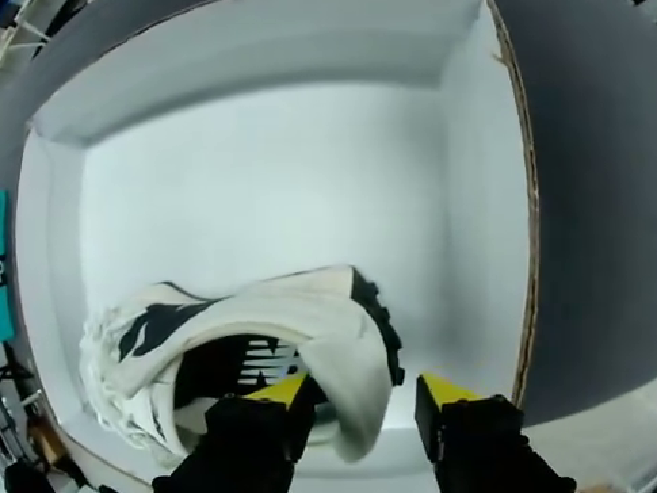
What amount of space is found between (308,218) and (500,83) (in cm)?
14.7

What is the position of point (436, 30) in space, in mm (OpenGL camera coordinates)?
(57, 129, -124)

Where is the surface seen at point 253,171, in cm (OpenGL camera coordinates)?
(-5.6, 5.6, -20.5)

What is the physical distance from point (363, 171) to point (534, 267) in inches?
5.23

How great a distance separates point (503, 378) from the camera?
10.4cm

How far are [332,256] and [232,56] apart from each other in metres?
0.163

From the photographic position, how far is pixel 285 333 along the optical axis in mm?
107

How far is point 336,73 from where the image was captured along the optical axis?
0.620 ft

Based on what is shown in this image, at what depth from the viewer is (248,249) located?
0.675 feet

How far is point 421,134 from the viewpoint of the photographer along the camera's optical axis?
0.189 metres

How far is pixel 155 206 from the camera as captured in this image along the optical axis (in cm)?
21.6

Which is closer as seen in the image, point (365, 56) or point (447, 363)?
point (365, 56)

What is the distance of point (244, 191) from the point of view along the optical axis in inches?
8.10

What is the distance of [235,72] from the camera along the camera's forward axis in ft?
0.597

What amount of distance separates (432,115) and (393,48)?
2.41 inches

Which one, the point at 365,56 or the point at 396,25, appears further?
the point at 365,56

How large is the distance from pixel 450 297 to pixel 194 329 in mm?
164

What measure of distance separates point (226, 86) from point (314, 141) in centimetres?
9.3

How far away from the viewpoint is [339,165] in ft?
0.646

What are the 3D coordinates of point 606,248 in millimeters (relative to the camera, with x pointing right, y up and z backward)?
(255, 4, -172)

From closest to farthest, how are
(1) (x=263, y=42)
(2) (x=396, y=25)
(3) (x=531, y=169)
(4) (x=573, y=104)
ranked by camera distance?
(3) (x=531, y=169)
(2) (x=396, y=25)
(1) (x=263, y=42)
(4) (x=573, y=104)

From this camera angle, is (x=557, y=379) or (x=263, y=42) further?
(x=557, y=379)

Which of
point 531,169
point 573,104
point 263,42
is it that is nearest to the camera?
point 531,169
